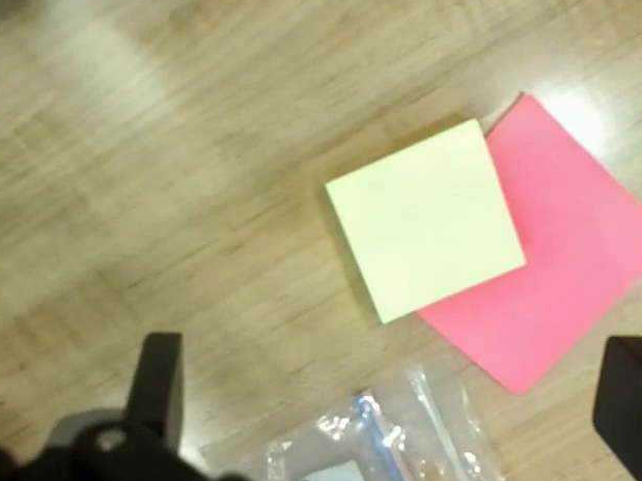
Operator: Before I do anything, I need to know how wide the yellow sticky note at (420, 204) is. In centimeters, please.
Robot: 5.1 centimeters
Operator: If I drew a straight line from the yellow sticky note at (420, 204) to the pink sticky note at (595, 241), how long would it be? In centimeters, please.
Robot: 6.5 centimeters
